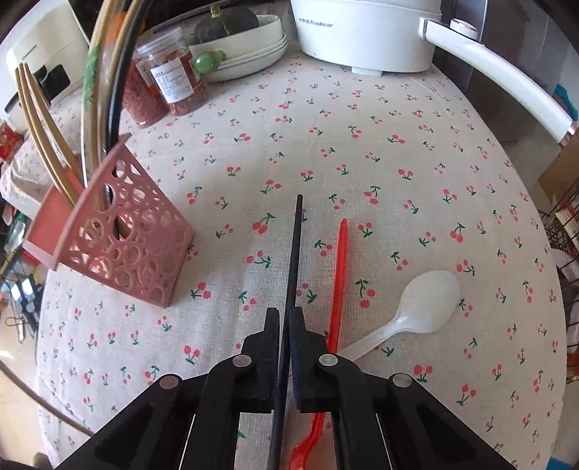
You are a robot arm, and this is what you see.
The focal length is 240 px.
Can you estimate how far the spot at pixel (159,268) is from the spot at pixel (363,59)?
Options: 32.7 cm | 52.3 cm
32.7 cm
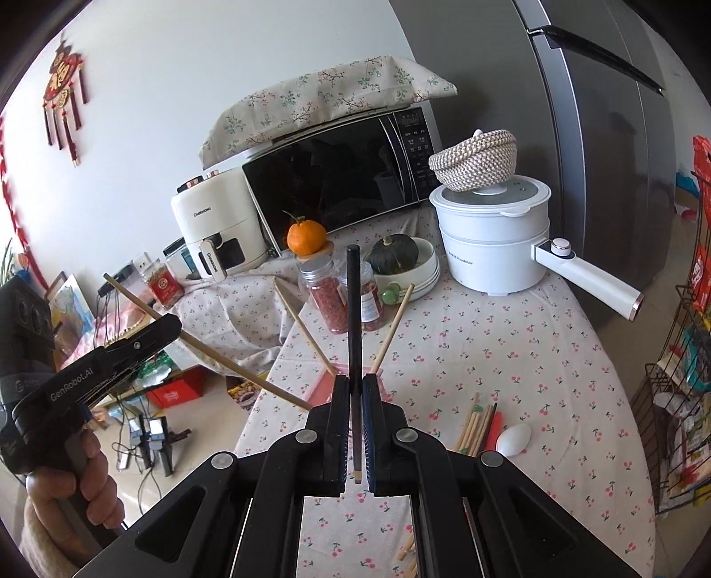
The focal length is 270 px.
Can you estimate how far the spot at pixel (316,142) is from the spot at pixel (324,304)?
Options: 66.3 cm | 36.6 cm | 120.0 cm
36.6 cm
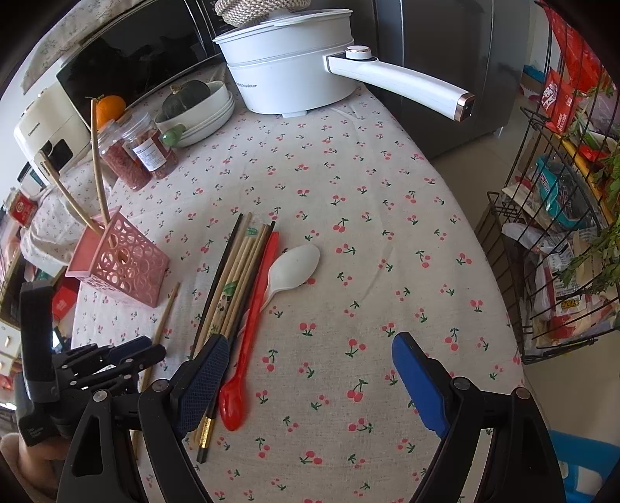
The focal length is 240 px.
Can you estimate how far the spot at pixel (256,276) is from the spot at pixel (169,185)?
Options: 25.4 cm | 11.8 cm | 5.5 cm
25.4 cm
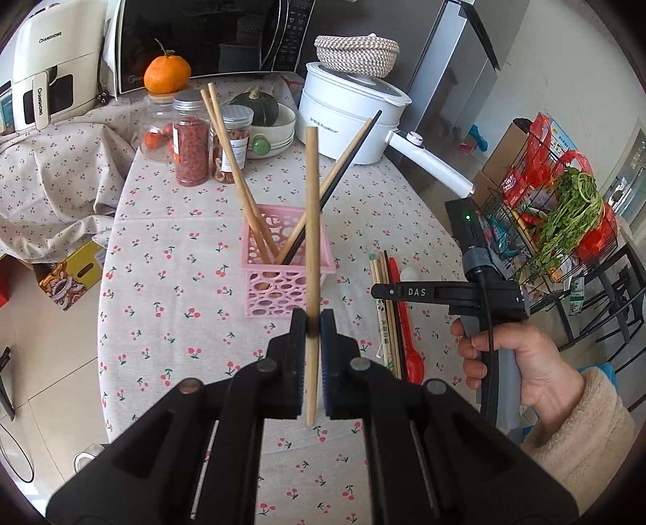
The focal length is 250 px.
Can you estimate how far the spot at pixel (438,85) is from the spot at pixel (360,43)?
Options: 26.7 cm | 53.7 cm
26.7 cm
